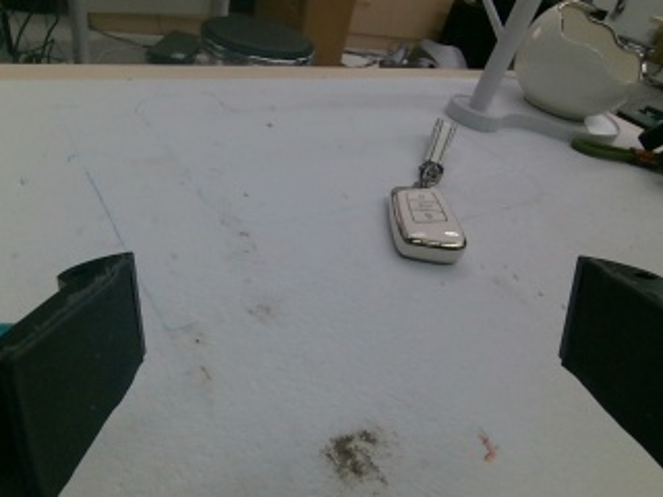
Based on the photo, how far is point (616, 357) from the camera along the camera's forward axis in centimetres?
8.4

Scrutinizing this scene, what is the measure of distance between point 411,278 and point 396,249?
2.4 centimetres

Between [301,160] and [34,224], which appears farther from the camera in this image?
[301,160]

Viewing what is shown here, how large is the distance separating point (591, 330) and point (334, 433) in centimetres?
10.6

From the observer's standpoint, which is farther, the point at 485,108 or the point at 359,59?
the point at 359,59

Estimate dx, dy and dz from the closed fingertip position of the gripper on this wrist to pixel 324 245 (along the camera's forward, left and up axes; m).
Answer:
(0.141, 0.008, 0.009)

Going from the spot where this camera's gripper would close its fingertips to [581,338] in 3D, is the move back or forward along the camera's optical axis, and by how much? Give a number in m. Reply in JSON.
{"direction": "back", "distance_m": 0.021}

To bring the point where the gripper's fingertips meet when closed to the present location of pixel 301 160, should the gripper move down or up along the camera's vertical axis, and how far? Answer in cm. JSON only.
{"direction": "up", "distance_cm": 7.1}

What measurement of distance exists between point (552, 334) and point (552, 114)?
14.54 inches

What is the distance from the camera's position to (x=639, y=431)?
0.260 ft

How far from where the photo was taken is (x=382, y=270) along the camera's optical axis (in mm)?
250

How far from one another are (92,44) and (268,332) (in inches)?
90.54

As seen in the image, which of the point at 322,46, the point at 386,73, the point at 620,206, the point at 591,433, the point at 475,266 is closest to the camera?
the point at 591,433

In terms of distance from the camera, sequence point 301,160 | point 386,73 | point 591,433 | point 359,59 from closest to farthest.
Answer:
point 591,433, point 301,160, point 386,73, point 359,59

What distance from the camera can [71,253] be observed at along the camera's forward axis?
0.201 m

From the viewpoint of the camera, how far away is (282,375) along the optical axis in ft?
0.594

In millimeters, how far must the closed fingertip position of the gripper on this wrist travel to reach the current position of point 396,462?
90

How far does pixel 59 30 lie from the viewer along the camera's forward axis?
167.3cm

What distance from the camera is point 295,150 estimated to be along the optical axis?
33.4 centimetres

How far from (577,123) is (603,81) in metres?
0.060

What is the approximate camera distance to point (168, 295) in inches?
7.78

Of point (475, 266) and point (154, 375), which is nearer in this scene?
point (154, 375)

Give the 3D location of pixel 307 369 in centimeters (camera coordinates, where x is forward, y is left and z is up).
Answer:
(18.7, 1.0, -5.0)

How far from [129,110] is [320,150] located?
14.3 centimetres

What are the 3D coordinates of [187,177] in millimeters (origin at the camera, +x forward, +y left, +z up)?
(273, 89, 44)

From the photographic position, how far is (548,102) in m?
0.513

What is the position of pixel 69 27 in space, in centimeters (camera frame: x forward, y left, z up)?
(165.3, 100.2, 84.4)
